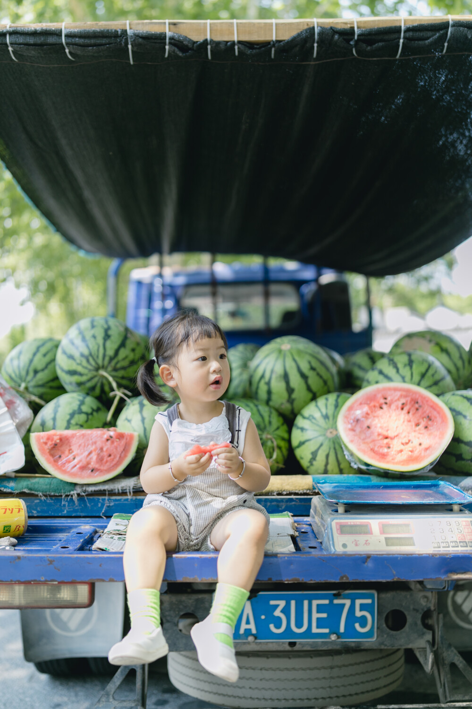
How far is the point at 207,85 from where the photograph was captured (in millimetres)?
2547

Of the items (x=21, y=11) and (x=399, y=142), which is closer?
(x=399, y=142)

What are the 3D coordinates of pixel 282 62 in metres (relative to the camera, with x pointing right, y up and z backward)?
(0.20, 1.24, -2.30)

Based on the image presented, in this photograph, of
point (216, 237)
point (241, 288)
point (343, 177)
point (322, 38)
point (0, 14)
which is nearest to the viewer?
point (322, 38)

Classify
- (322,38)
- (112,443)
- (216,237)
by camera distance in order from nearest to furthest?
(322,38) < (112,443) < (216,237)

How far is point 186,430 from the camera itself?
2.22m

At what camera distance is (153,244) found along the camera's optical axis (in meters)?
5.41

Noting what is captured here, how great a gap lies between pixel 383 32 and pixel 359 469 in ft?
6.50

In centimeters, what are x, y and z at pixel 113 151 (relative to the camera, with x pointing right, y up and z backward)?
(-74, 123, -327)

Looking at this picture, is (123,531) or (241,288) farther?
(241,288)

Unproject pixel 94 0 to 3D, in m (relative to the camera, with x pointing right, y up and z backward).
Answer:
(-2.81, 7.01, -10.70)

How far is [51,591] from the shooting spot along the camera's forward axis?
1868 millimetres

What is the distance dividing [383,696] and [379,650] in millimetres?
783

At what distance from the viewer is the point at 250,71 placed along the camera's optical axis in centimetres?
242

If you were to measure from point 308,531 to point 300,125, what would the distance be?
202cm

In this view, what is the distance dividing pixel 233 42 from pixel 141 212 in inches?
92.6

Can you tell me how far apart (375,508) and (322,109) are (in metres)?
1.92

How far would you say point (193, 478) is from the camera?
7.04ft

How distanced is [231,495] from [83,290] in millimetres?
16789

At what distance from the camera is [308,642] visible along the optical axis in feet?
6.25

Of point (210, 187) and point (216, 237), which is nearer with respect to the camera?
point (210, 187)

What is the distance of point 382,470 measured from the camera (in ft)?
8.48

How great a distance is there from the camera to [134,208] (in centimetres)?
428
